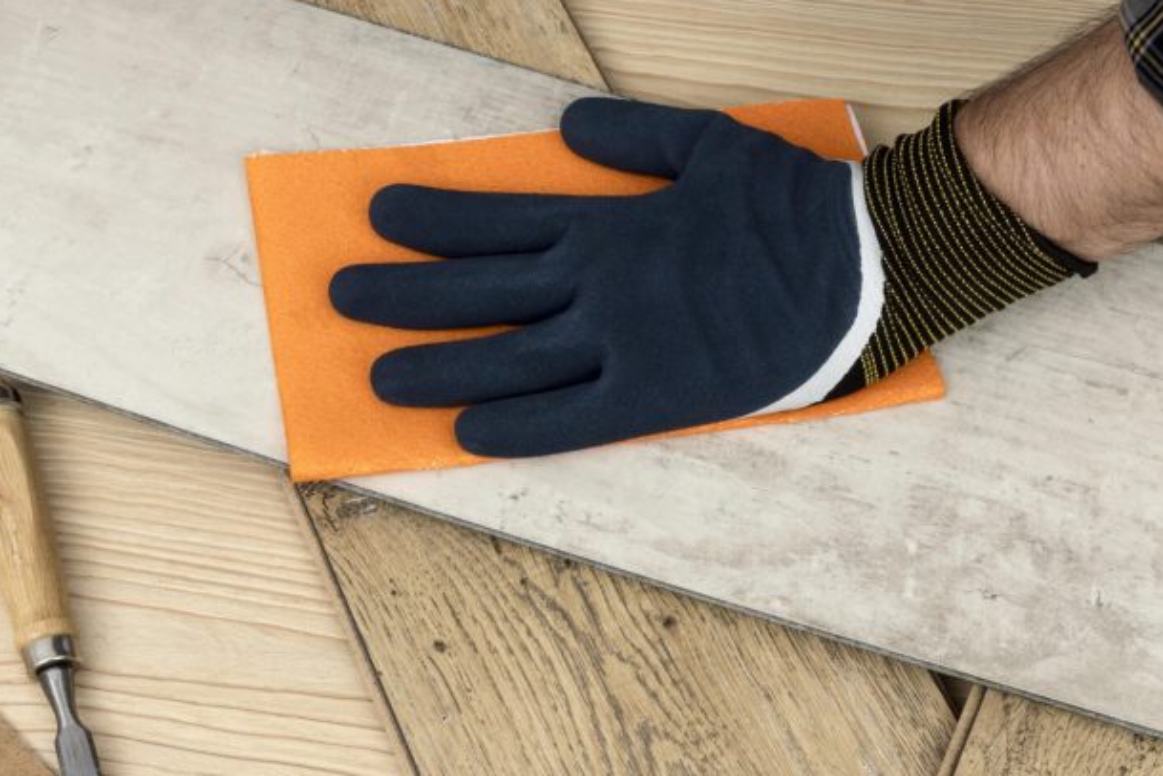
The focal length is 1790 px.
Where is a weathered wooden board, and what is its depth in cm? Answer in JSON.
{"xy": [638, 752], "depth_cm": 54.9}
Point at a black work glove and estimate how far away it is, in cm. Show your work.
Position in the image: (684, 283)
Opposite edges: (337, 308), (1087, 264)
Size in the image = √((1087 - 337)² + (308 - 264)²) = 751 px
Real size ≈ 25.3 cm
Depth = focal length × real size / size in the image = 1790 × 25.3 / 751 = 60.3 cm
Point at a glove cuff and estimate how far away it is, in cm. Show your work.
Position in the image: (944, 247)
Opposite edges: (932, 344), (957, 102)
Size in the image = √((957 - 932)² + (344 - 102)²) = 243 px
Real size ≈ 8.1 cm
Depth = focal length × real size / size in the image = 1790 × 8.1 / 243 = 59.7 cm
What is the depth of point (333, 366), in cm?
60.0
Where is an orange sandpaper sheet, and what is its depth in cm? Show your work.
Position in the image: (342, 239)
Opposite edges: (266, 308), (858, 157)
Size in the image = √((858 - 266)² + (308 - 157)²) = 611 px
Real size ≈ 21.1 cm
Depth = focal length × real size / size in the image = 1790 × 21.1 / 611 = 61.8 cm
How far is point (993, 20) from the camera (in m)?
0.678
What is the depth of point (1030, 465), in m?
0.593
